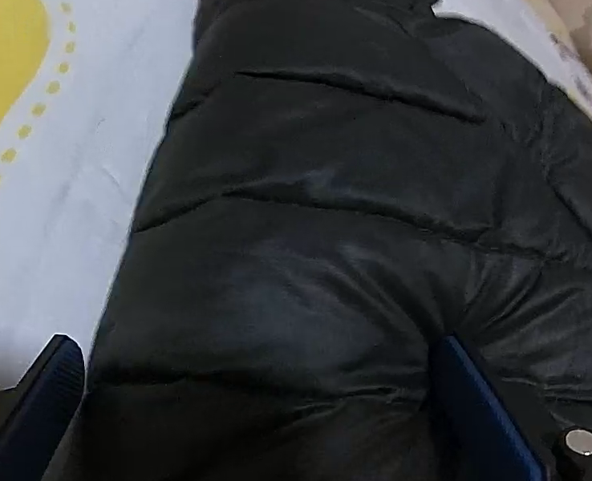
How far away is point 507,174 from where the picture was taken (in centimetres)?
14.6

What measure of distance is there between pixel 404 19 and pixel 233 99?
0.255 ft

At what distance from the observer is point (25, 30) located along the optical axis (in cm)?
15.2

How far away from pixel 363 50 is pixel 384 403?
4.17 inches

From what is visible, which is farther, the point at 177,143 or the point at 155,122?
the point at 155,122

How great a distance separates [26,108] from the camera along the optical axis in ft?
0.472

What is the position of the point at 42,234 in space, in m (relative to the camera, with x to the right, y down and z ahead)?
(-0.076, -0.001, 0.135)

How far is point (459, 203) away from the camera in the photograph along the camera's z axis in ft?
0.443

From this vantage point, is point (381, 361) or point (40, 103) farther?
point (40, 103)

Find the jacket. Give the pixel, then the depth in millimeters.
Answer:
(382, 191), 128 millimeters

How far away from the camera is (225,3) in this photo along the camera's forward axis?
18.0cm

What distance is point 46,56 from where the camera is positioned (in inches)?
6.10

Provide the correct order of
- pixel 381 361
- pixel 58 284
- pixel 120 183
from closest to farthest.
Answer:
pixel 381 361
pixel 58 284
pixel 120 183

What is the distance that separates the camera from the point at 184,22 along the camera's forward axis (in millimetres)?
204

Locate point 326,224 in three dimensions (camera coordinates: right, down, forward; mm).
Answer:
(7, -4, 119)

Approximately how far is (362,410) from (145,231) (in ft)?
0.243

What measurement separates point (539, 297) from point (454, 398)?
0.051 meters

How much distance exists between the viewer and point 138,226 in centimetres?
13.6
